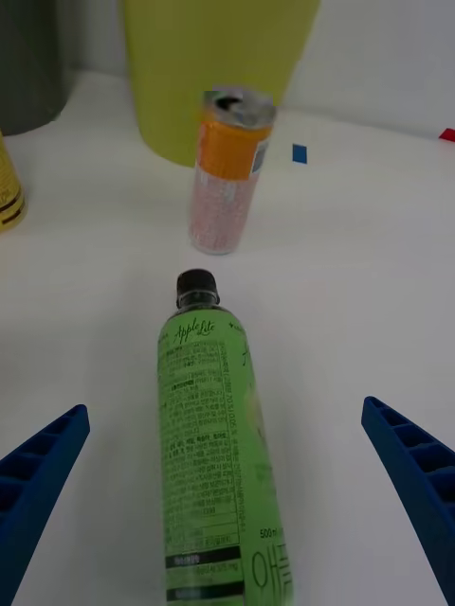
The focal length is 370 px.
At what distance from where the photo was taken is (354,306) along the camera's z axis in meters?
0.347

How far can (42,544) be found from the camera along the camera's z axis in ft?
0.696

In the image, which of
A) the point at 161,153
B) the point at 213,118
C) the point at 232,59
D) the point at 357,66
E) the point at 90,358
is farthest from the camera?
the point at 357,66

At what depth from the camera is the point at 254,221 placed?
0.388 metres

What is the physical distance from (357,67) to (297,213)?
0.779 feet

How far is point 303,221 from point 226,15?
0.196m

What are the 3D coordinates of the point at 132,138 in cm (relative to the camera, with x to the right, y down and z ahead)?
(-11.0, -19.3, 43.1)

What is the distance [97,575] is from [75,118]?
44.9cm

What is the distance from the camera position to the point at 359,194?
0.444 m

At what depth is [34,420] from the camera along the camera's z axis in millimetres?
248

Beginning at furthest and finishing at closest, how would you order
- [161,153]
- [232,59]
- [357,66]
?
[357,66], [161,153], [232,59]

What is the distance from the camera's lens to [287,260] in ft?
1.199

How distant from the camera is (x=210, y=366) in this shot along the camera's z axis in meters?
0.220

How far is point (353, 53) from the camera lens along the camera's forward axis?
462 millimetres

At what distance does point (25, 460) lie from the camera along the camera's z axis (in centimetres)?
11.0

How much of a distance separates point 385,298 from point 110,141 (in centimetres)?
34.5

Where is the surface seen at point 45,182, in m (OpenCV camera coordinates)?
(-0.181, -0.122, 0.370)

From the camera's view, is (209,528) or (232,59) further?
(232,59)

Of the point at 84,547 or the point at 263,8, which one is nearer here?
the point at 84,547

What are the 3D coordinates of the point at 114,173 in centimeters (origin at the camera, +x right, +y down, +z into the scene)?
(-11.9, -13.9, 39.4)

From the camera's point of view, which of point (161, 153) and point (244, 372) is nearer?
point (244, 372)

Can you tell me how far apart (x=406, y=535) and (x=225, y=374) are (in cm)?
16.8

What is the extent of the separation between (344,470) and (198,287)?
0.549 ft
